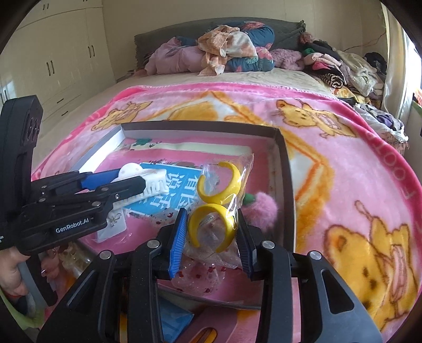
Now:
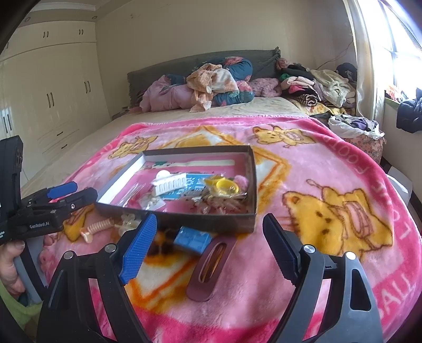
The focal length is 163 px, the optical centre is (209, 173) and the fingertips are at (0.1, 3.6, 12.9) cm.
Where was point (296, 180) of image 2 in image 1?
[342, 202]
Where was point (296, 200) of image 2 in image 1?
[342, 245]
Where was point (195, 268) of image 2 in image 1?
out of view
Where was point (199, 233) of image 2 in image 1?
[168, 314]
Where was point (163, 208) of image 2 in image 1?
[122, 236]
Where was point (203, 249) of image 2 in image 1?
[175, 338]
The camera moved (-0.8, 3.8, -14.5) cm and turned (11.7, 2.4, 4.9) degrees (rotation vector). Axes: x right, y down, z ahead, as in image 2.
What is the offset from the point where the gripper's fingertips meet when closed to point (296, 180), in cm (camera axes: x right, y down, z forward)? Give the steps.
Match in image 1: (342, 202)
Lens distortion: too large to triangulate
Depth ≈ 29.4 cm
Right of the camera ≈ 17.6 cm
Down from the camera ≈ 1.5 cm
From the fingertips = (right, down, depth) - fingertips = (17.6, 1.5, 29.4) - (0.1, 3.6, 12.9) = (17.5, -2.1, 16.5) cm
Between the fingers? no
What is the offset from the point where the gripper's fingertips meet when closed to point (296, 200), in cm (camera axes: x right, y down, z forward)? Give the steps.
Match in image 1: (342, 245)
Lens distortion: too large to triangulate
Depth ≈ 24.7 cm
Right of the camera ≈ 15.0 cm
Down from the camera ≈ 4.7 cm
From the fingertips = (right, down, depth) - fingertips = (15.0, 4.7, 24.7) - (0.1, 3.6, 12.9) = (14.9, 1.1, 11.8) cm
Between the fingers? no
